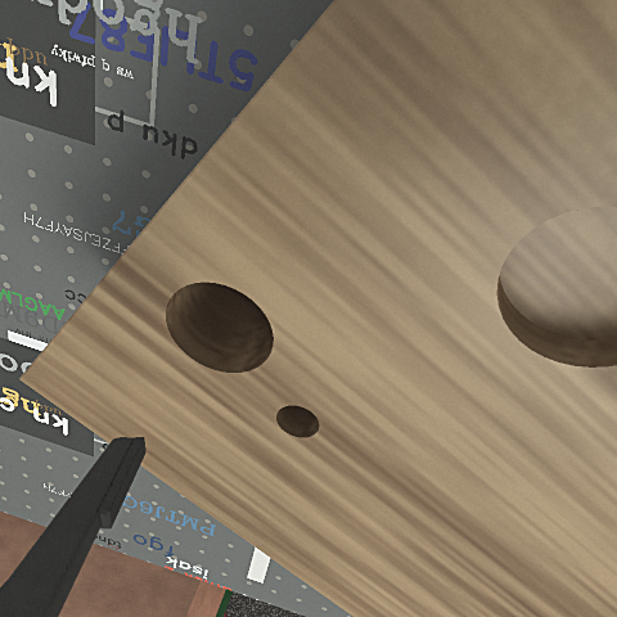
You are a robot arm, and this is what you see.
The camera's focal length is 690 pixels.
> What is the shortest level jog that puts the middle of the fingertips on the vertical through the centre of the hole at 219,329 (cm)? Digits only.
5
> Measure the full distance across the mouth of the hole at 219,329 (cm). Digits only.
3
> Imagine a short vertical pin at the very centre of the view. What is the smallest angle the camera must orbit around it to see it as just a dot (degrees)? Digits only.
39
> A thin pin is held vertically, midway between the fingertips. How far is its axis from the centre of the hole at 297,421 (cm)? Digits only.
4
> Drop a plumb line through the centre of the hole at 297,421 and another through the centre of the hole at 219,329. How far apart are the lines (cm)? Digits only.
4
